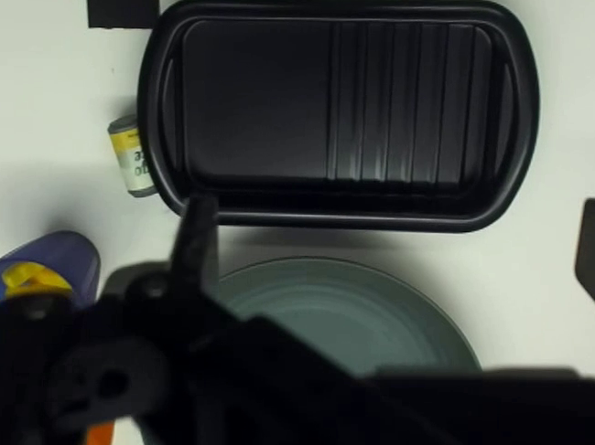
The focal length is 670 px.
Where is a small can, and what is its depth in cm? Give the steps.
Pixel: (122, 130)
Edge pixels: (120, 118), (141, 197)
Size in the image = sqrt((141 - 120)^2 + (197 - 118)^2) = 82 px
Actual size: about 5.5 cm
Depth = focal length * actual size / size in the image = 670 * 5.5 / 82 = 44.9 cm
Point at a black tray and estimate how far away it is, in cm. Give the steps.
Pixel: (338, 111)
Edge pixels: (138, 112), (537, 117)
Size in the image = sqrt((537 - 138)^2 + (117 - 112)^2) = 399 px
Actual size: about 25.6 cm
Depth = focal length * actual size / size in the image = 670 * 25.6 / 399 = 43.0 cm
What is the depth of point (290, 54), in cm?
45.2
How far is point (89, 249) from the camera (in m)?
0.48
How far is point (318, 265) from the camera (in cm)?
46.4
